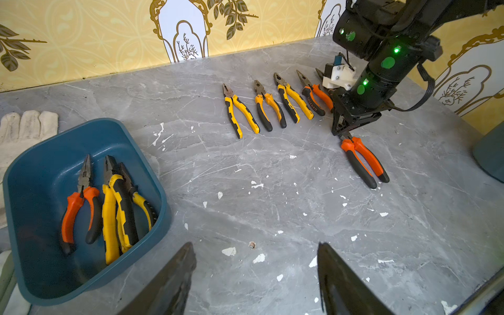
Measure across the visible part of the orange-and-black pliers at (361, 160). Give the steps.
Physical span ≈ 5.0 cm
Edge pixels: (353, 167), (372, 152)
Span in the image = √((372 - 353)² + (167 - 152)²) = 24 px
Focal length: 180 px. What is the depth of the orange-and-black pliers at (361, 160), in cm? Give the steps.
Distance from the camera = focal length × physical span / span in the image = 180 × 5.0 / 24 = 37.5 cm
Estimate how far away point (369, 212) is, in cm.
31.9
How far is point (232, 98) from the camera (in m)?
0.440
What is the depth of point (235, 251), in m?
0.276
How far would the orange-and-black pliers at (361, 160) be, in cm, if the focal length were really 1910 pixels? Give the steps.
Distance from the camera = focal length × physical span / span in the image = 1910 × 5.0 / 24 = 397.9 cm
